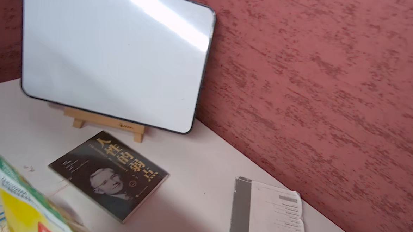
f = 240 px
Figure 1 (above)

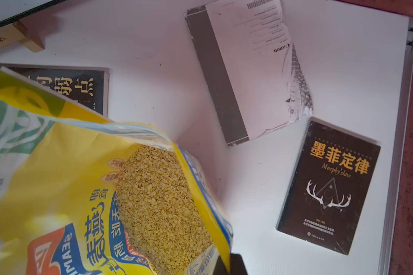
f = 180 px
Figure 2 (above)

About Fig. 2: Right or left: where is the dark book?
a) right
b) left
a
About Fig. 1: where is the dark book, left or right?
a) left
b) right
a
